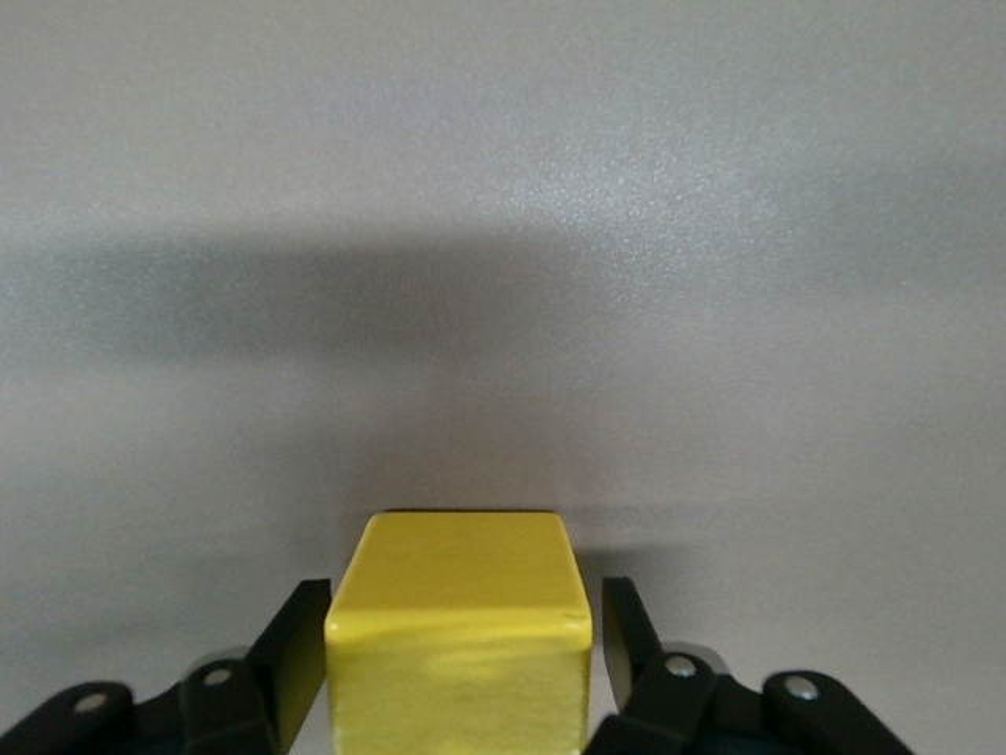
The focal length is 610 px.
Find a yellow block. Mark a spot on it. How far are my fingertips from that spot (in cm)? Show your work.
Where the fingertips would meet: pixel (466, 601), depth ≈ 16.4 cm
Yellow block: pixel (459, 622), depth ≈ 11.6 cm
Forward = object depth − fingertip depth = 11.6 − 16.4 = -4.8 cm
Right of the fingertips ≈ 0.2 cm
Down from the fingertips ≈ -1.3 cm
Total distance = √(forward² + right² + down²) = √((-4.8)² + 0.2² + (-1.3)²) = 5.0 cm
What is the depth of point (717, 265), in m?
0.146
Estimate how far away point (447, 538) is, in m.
0.144
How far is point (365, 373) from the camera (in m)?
0.148
